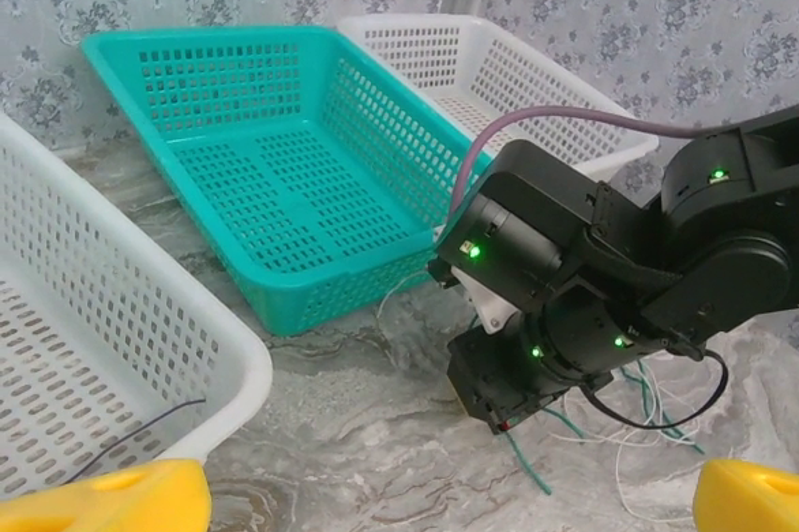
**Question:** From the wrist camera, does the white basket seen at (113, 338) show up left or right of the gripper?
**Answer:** left

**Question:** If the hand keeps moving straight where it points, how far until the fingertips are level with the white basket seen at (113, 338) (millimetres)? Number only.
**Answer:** 235

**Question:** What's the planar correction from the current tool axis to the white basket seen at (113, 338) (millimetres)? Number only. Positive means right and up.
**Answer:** (-225, -112)

